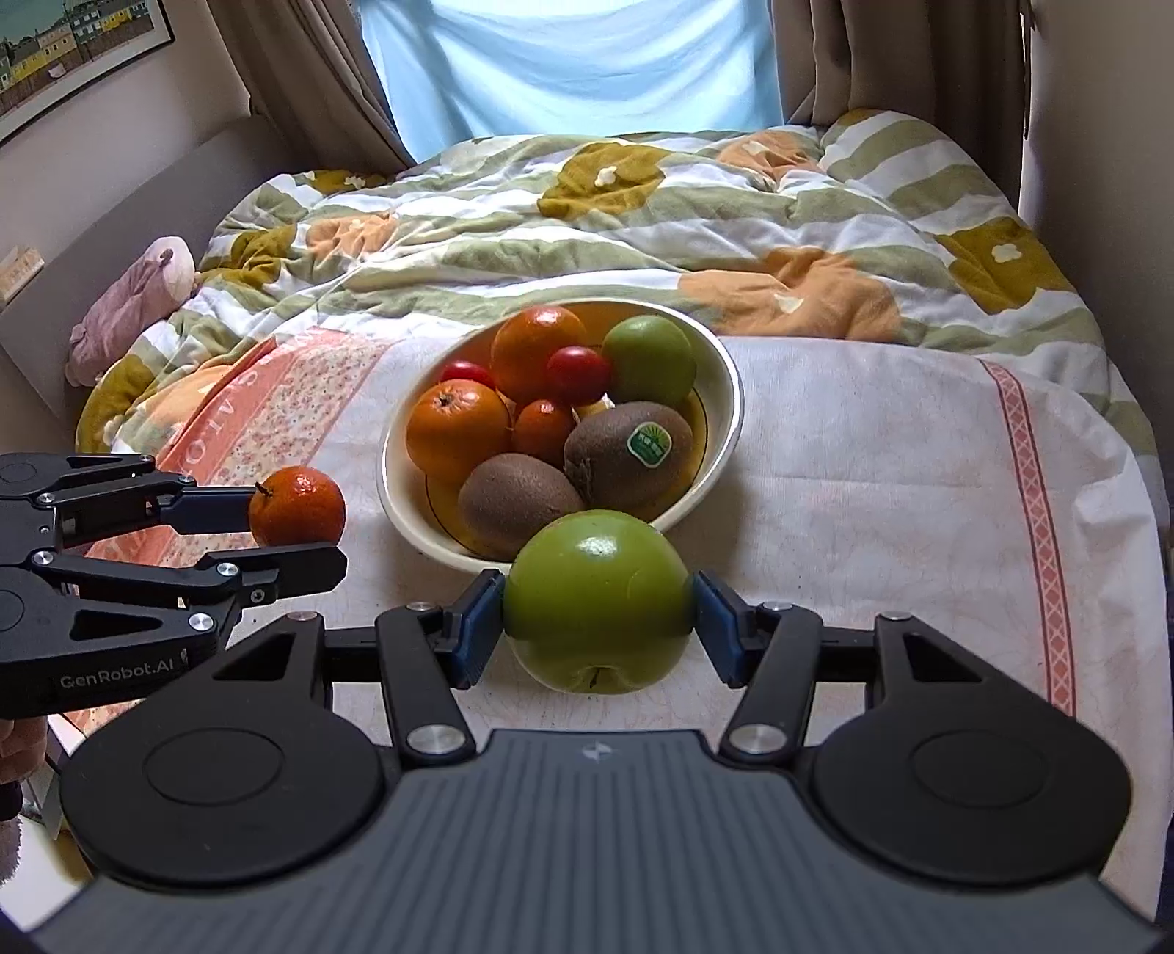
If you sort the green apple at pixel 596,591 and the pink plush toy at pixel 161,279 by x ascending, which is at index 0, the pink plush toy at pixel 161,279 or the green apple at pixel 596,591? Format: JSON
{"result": "the pink plush toy"}
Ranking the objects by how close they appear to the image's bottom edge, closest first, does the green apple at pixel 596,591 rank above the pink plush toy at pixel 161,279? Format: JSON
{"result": "yes"}
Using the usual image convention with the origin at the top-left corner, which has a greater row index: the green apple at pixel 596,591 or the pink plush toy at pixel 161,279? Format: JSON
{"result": "the green apple"}
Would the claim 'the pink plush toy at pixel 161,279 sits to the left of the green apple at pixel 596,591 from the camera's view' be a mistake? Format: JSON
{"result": "no"}
